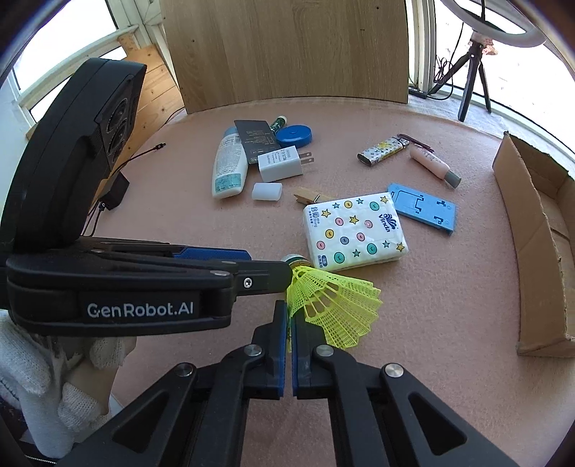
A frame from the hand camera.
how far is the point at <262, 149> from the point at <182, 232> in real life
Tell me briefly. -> Roughly 147 millimeters.
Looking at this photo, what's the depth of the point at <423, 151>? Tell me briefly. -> It's 209 millimeters away.
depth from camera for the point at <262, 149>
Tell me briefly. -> I'd say 271 millimeters.
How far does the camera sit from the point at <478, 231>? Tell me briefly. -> About 164 millimeters from the camera.
